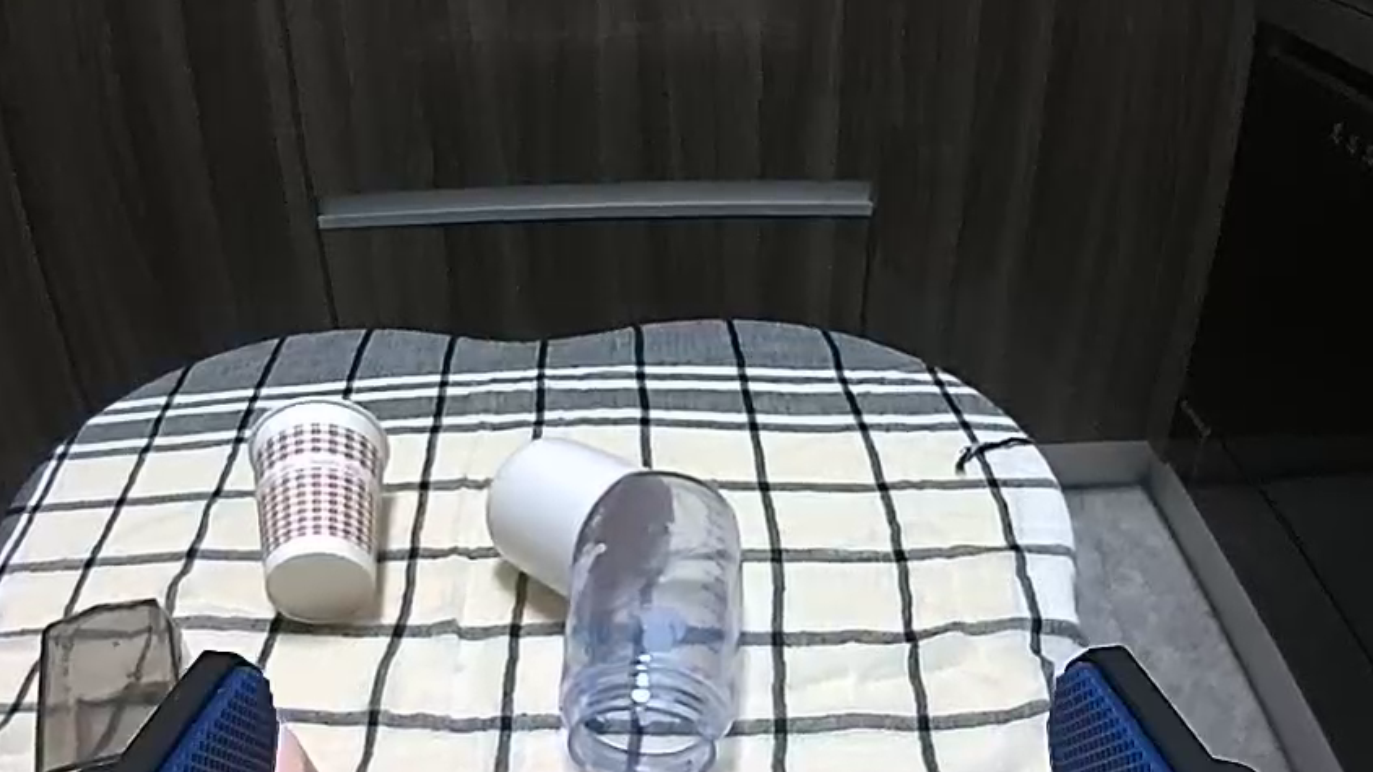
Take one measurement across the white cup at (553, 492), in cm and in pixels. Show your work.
True span ≈ 6.2 cm
Opposite edges: (513, 564), (581, 444)
Span in the image = sqrt((581 - 513)^2 + (564 - 444)^2) = 138 px
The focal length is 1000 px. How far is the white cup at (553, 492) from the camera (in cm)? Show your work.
Depth = focal length * true span / span in the image = 1000 * 6.2 / 138 = 44.9 cm
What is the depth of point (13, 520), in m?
0.504
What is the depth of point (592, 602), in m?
0.378
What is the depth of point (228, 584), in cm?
46.5
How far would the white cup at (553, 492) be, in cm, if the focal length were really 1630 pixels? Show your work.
Depth = focal length * true span / span in the image = 1630 * 6.2 / 138 = 73.2 cm
